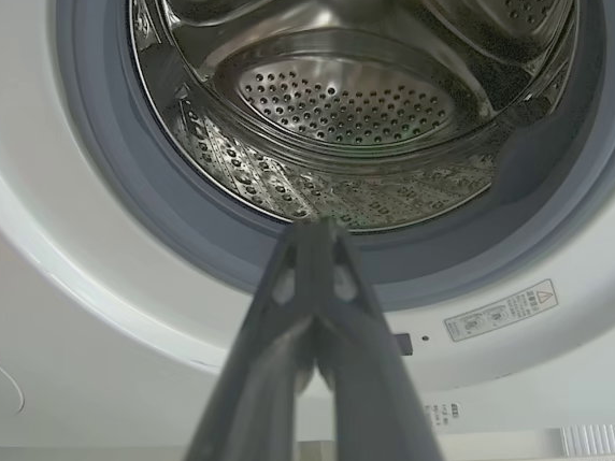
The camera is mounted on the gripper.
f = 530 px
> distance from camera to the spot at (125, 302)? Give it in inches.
16.8
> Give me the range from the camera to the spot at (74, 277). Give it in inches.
16.2
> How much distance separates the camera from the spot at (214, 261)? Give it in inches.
15.6
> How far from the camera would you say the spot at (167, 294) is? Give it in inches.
16.7
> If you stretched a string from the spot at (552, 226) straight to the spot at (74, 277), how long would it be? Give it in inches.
13.6
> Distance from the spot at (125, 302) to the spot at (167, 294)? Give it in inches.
1.4
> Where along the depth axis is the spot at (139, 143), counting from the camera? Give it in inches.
14.7
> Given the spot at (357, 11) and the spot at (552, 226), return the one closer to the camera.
spot at (552, 226)
